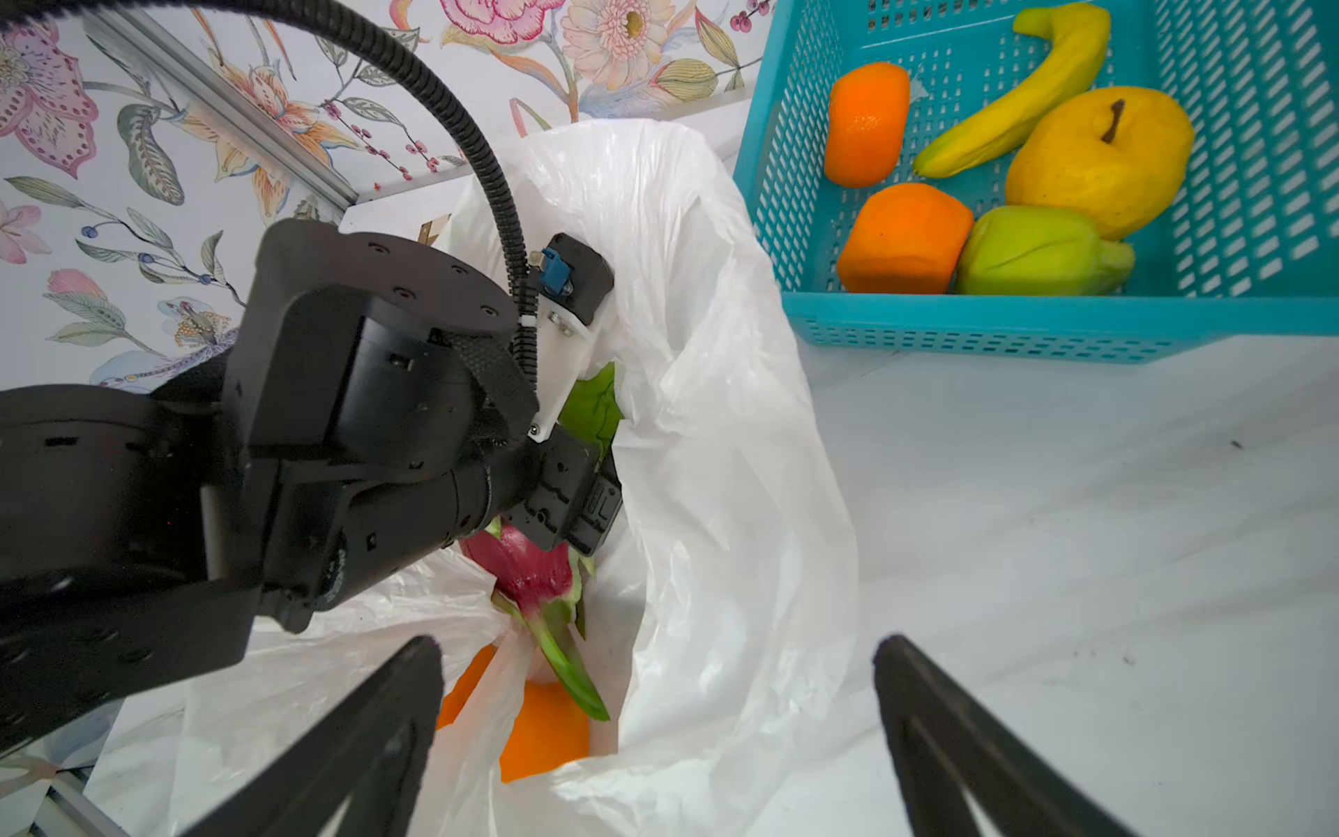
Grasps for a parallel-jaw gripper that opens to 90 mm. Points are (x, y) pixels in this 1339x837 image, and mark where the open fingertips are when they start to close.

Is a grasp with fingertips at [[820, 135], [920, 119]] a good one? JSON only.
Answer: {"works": true}

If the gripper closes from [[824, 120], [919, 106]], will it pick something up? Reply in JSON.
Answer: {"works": true}

